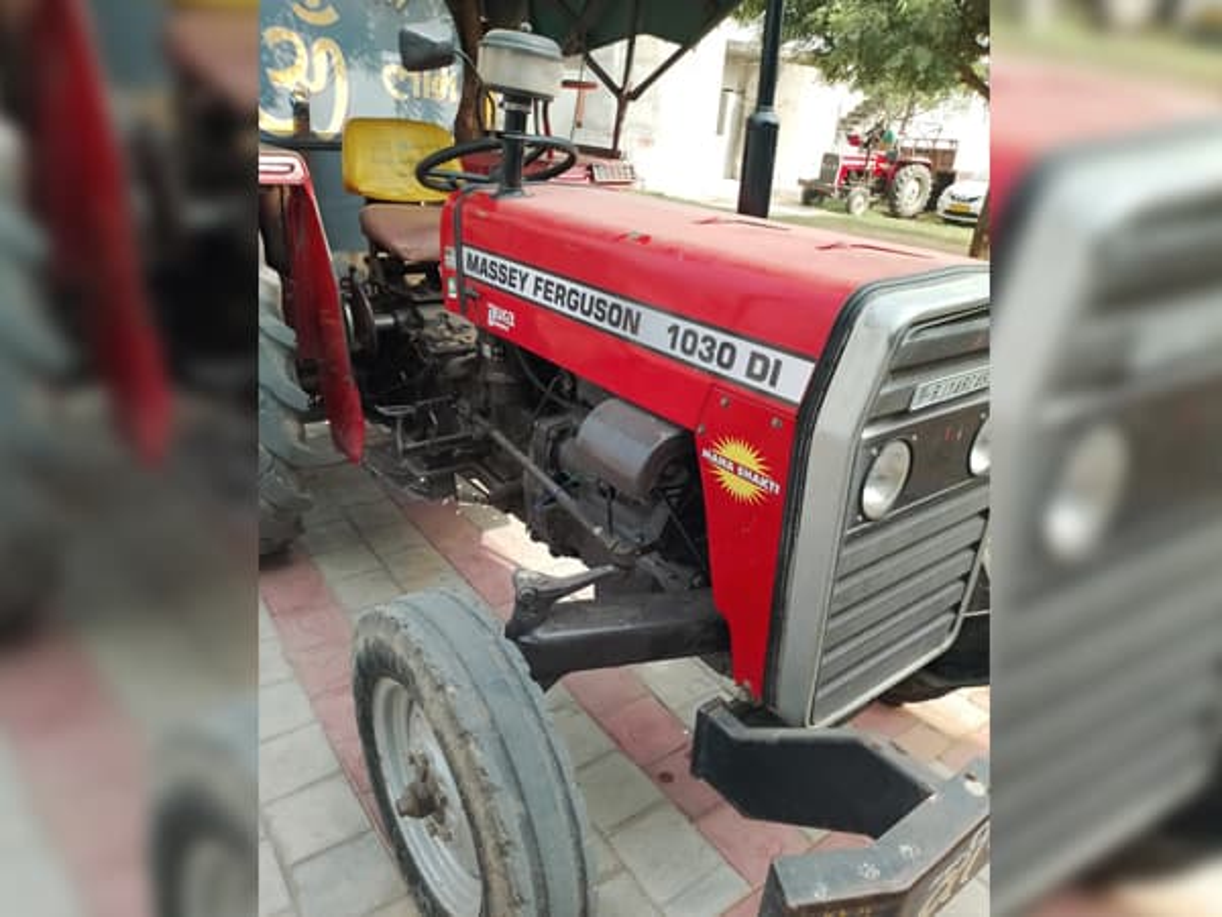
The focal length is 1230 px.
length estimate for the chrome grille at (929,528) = 0.8 m.
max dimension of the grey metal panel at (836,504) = 0.7 m.
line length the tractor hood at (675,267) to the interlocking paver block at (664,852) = 1.1 m.
